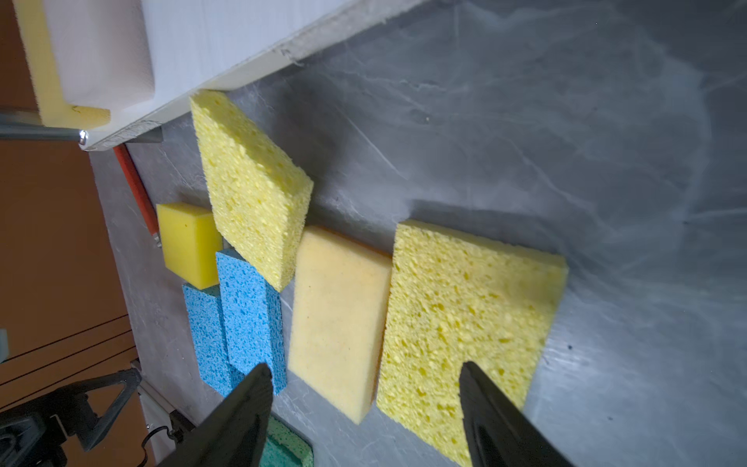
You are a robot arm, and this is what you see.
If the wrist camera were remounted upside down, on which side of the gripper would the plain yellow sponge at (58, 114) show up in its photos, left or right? right
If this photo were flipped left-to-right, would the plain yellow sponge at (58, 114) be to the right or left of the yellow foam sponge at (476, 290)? right
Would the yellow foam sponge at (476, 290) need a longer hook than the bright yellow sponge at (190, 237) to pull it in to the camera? no
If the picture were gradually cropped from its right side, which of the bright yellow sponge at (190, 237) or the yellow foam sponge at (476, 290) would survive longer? the bright yellow sponge
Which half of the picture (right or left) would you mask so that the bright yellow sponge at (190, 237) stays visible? right
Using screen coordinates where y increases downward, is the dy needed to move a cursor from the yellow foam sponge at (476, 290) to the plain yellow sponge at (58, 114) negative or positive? negative
